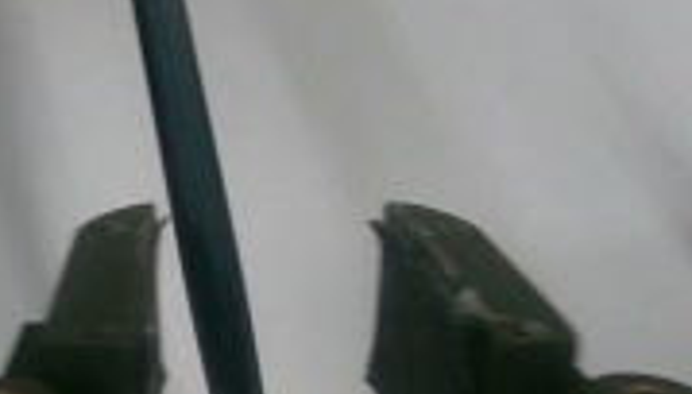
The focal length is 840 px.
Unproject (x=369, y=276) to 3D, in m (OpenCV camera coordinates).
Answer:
(0.005, 0.020, 0.209)

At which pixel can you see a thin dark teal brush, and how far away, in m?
(195, 206), 0.105 m

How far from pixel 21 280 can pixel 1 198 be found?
0.027 meters

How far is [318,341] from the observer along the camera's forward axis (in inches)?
7.67

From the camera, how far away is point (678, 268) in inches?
8.76

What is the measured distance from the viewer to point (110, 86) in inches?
9.42

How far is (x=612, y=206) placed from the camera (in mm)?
234

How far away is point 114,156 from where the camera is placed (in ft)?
0.732

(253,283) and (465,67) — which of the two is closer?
(253,283)

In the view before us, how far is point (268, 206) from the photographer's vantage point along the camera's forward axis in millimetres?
219

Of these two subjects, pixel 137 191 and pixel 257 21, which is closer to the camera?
pixel 137 191

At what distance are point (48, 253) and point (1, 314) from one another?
0.020 meters

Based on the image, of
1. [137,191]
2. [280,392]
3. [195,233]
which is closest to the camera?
[195,233]

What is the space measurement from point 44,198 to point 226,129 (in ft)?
0.176

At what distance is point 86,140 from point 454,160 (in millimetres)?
100

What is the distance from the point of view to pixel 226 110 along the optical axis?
239 millimetres

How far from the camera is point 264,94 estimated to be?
0.244 meters

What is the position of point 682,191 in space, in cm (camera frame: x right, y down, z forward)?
(8.7, 0.0, 24.0)
